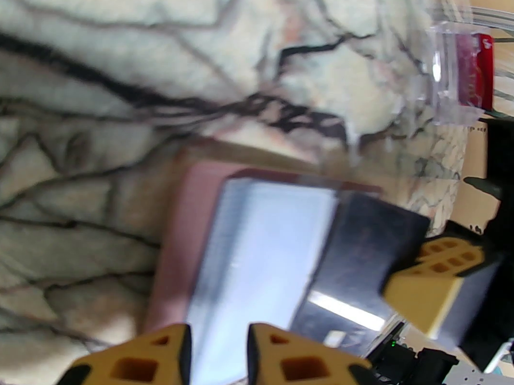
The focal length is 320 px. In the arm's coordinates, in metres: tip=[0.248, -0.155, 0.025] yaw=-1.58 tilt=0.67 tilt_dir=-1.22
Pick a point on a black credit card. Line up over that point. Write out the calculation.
Black credit card: pixel (369, 242)
Where the gripper would land: (191, 313)
Error right in the image: about 0.090 m
Error up in the image: about 0.003 m
Image right, in the arm's axes = (cos(yaw), sin(yaw)) = (cos(-1.58), sin(-1.58)) = (-0.009, -1.000)
Image up, in the arm's axes = (-sin(yaw), cos(yaw)) = (1.000, -0.009)
Move = error right * image right + error up * image up = 0.090 * (-0.009, -1.000) + 0.003 * (1.000, -0.009) = (0.002, -0.090) m
Goal = tip + move = (0.248, -0.155) + (0.002, -0.090) = (0.250, -0.245) m
Distance to move = sqrt(0.002^2 + (-0.090)^2) = 0.090 m
Lined up to begin with (within 0.02 m)? 0.090 >= 0.02, so no
